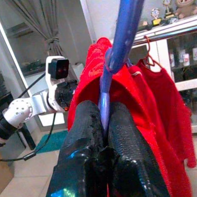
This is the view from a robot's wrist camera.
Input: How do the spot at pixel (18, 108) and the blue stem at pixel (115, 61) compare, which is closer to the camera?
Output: the blue stem at pixel (115, 61)
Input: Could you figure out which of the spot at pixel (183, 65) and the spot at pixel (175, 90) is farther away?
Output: the spot at pixel (183, 65)
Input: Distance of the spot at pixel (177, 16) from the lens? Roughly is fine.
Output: around 45 in
